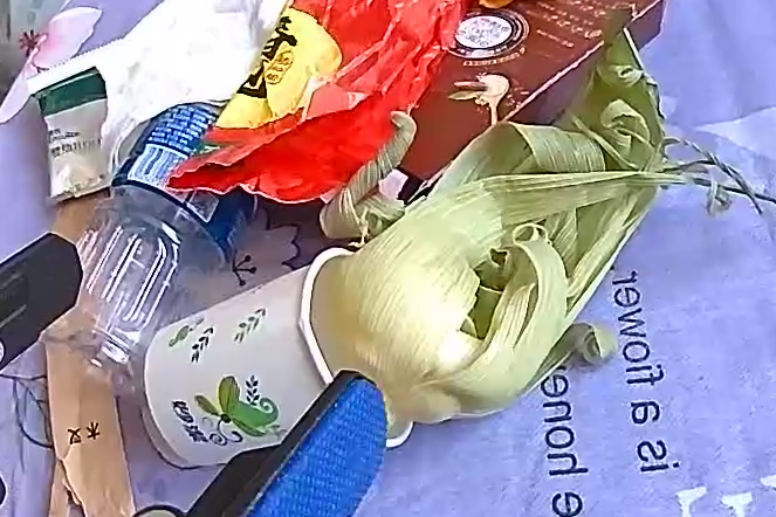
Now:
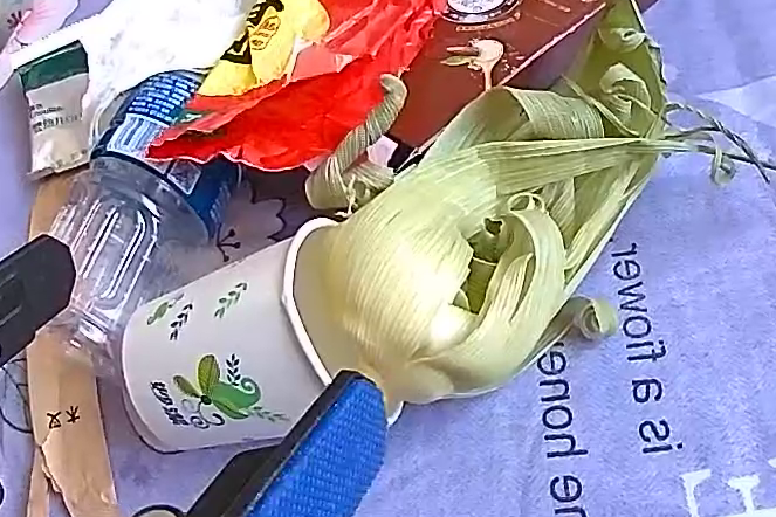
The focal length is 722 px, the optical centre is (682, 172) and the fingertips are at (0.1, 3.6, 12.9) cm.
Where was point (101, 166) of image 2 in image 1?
[122, 194]
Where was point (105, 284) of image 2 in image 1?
[128, 307]
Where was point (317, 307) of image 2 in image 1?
[332, 332]
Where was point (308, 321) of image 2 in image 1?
[323, 345]
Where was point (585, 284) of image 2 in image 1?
[586, 311]
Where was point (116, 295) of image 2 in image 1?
[138, 318]
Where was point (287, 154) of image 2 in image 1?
[302, 187]
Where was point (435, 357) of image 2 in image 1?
[443, 380]
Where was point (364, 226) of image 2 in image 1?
[377, 255]
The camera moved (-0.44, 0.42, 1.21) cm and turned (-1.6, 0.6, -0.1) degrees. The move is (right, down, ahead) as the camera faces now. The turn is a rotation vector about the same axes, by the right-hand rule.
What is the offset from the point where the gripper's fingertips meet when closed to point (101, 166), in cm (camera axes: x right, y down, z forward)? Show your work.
In image 1: (122, 194)
Lens distortion: too large to triangulate
Depth ≈ 20.4 cm
Right of the camera ≈ -21.6 cm
Down from the camera ≈ -0.2 cm
Offset = (right, down, depth) − fingertips = (-21.6, -0.2, 20.4) − (0.1, 3.6, 12.9) = (-21.7, -3.8, 7.5) cm
If I closed now, would that point be between the fingertips? no
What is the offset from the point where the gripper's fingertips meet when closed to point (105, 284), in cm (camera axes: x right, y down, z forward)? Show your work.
In image 1: (128, 307)
Lens distortion: too large to triangulate
Depth ≈ 18.5 cm
Right of the camera ≈ -19.6 cm
Down from the camera ≈ 3.8 cm
Offset = (right, down, depth) − fingertips = (-19.6, 3.8, 18.5) − (0.1, 3.6, 12.9) = (-19.7, 0.2, 5.6) cm
If I closed now, would that point be between the fingertips? no
